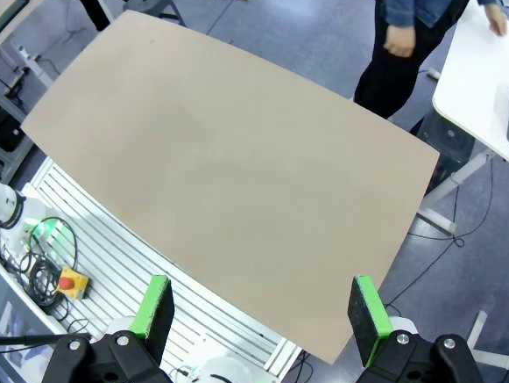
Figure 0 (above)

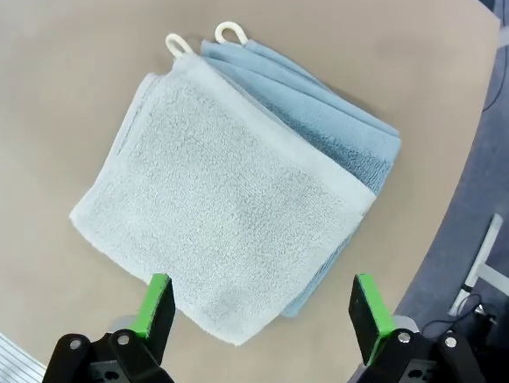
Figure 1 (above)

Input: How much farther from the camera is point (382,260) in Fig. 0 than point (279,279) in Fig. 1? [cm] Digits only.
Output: 43.0
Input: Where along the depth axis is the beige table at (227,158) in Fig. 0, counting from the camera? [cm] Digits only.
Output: 78.1
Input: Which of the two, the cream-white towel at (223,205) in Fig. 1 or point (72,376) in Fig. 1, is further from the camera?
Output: cream-white towel at (223,205) in Fig. 1
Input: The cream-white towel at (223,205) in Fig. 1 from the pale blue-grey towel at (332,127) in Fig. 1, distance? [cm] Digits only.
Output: 10.0
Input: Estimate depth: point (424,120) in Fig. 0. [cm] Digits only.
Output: 131.0
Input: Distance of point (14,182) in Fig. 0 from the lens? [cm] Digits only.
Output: 184.6
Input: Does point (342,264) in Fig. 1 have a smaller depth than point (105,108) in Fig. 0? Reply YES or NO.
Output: YES
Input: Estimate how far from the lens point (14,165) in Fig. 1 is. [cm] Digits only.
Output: 26.7
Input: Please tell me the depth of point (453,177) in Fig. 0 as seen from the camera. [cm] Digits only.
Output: 114.0
